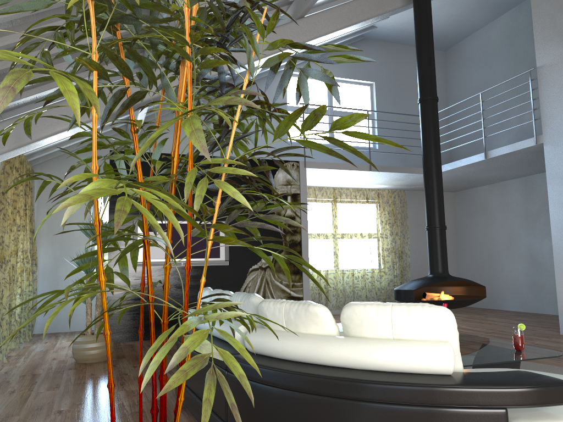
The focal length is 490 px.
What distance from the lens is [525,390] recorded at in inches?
67.5

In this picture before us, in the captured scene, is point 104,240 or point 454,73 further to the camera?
point 454,73

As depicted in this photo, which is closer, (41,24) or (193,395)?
(193,395)

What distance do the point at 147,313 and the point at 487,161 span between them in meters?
5.56

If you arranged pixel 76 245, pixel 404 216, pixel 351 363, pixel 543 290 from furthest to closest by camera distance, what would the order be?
1. pixel 404 216
2. pixel 543 290
3. pixel 76 245
4. pixel 351 363

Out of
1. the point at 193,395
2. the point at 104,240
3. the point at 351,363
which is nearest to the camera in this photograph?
the point at 104,240

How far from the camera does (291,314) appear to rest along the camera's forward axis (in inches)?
88.7

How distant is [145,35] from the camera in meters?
1.22

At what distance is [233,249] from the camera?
23.6 feet

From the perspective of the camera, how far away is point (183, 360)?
4.25 feet

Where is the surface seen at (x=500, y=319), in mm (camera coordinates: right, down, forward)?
(3577, 1773, 7961)

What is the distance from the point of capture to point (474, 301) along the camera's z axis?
5.69m

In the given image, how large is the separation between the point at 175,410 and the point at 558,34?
6918 mm

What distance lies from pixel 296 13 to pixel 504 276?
6517mm

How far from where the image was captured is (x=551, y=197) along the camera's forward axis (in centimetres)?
635

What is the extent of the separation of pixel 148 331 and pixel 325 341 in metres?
5.10

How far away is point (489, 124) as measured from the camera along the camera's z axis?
32.5 ft

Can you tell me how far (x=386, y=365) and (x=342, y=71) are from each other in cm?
905

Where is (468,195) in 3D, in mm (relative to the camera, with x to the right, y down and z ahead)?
(4001, -336, 10450)

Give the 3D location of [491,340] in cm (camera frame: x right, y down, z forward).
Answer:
(170, 105, 396)

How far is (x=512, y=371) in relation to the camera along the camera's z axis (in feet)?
6.22

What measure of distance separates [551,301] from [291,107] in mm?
5941
